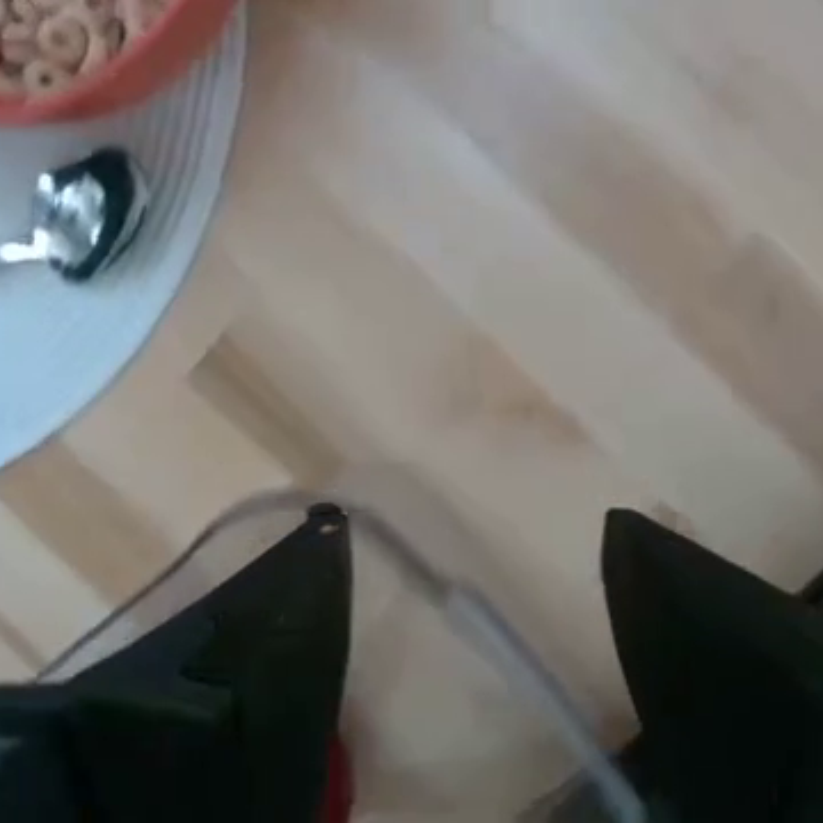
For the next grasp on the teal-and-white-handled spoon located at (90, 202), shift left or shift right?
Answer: Left
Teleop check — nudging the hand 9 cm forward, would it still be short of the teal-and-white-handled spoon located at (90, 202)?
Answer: Yes
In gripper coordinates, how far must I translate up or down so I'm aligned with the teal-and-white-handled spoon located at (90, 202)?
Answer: Up: 3.4 cm
